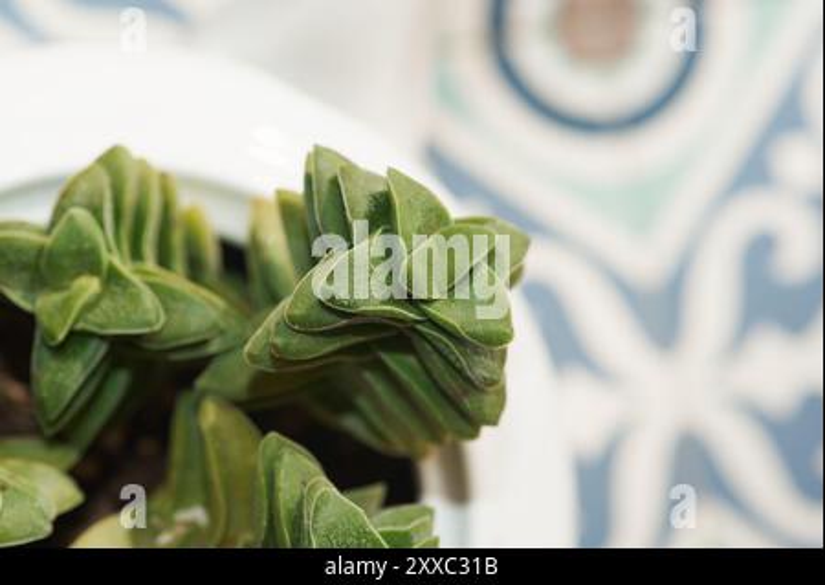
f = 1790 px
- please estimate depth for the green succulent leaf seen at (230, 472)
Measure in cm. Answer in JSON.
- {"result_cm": 22.4}
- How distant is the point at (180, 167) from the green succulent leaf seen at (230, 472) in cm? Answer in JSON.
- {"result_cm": 3.9}
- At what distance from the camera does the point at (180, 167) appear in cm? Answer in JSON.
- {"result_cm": 22.8}
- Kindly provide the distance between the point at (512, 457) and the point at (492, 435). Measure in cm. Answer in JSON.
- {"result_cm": 0.5}
